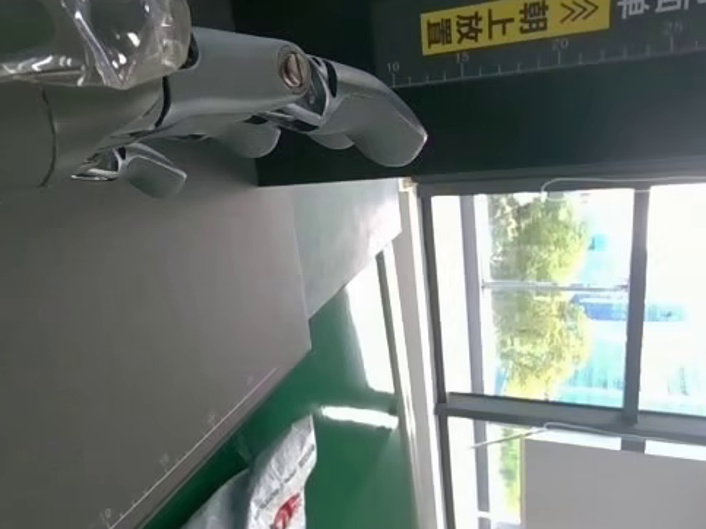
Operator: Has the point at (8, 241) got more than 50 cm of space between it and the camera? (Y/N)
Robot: N
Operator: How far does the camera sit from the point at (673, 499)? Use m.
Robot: 1.474 m
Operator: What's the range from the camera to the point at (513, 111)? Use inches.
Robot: 12.1 in
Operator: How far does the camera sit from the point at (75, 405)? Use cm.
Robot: 24.0 cm
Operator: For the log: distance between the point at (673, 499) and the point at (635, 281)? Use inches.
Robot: 19.4 in
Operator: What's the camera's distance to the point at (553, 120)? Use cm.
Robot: 30.2 cm
